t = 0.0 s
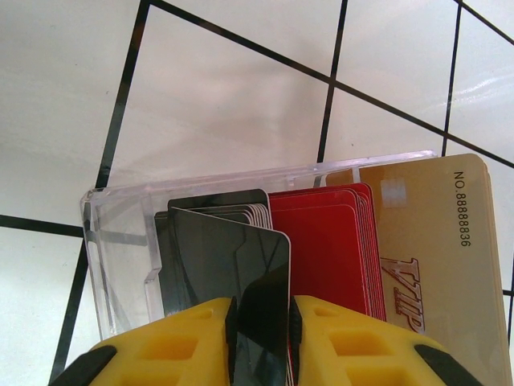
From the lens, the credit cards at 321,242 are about 3.7 inches away.
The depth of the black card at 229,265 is 3.8 inches.
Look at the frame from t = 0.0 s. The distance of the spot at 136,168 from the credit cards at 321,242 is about 3.2 inches.
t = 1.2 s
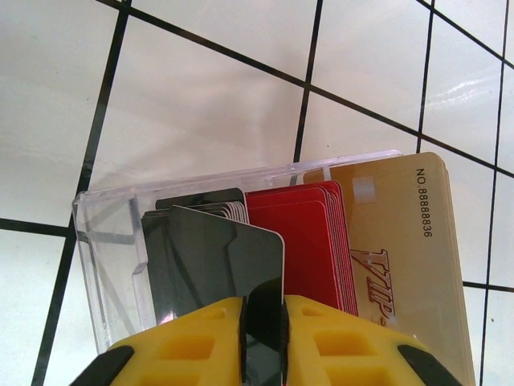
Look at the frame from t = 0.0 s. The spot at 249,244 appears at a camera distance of 3.6 inches.
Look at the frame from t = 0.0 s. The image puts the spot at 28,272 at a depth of 4.4 inches.
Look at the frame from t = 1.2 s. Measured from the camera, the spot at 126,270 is 5.3 inches away.
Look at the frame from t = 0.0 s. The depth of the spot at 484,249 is 3.6 inches.
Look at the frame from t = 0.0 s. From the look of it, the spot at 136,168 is 5.1 inches from the camera.
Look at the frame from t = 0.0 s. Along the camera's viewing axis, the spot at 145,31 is 5.2 inches out.
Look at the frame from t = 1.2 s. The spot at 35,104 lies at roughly 4.8 inches from the camera.
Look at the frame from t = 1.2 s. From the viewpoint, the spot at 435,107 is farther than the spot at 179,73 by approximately 3.4 inches.
